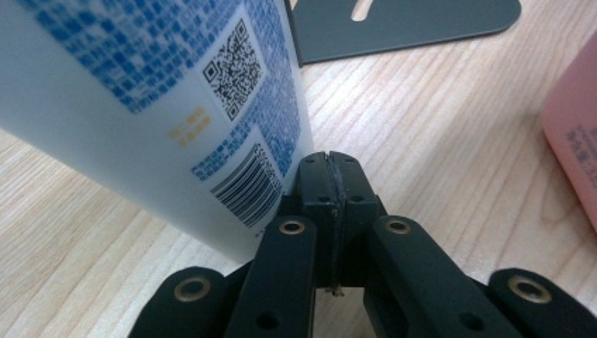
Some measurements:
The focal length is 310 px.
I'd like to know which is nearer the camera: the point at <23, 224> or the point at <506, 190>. point at <506, 190>
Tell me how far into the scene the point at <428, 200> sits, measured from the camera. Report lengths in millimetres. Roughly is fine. 107
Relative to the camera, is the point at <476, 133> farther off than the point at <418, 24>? no
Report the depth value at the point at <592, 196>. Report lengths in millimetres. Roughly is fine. 88
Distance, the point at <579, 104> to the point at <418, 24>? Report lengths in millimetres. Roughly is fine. 78
